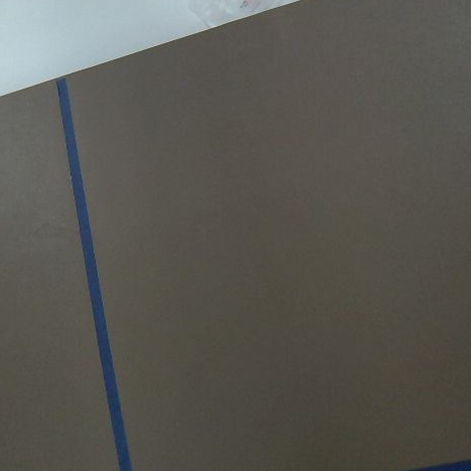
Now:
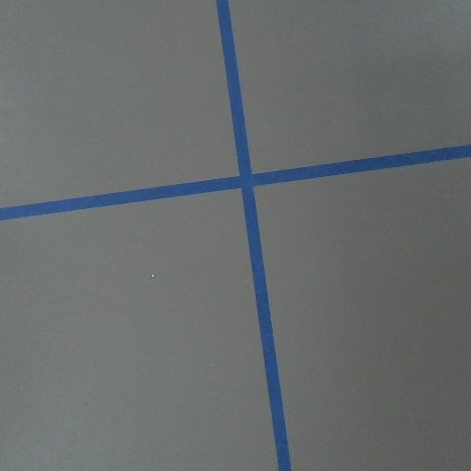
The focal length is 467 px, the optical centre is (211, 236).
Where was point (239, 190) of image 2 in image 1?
out of view
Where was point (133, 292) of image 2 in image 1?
out of view
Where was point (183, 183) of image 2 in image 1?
out of view
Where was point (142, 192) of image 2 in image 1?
out of view
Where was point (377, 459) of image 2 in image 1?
out of view
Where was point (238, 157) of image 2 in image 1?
out of view
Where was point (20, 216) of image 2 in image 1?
out of view
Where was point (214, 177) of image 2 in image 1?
out of view
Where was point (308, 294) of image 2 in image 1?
out of view
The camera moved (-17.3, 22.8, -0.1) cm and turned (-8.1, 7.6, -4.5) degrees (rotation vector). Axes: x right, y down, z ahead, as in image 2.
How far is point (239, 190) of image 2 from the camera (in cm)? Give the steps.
Same point in image 1: out of view, so can't triangulate
Depth by eye ≈ 38.5 cm
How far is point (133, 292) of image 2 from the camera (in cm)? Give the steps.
Same point in image 1: out of view, so can't triangulate
Depth by eye ≈ 38.8 cm
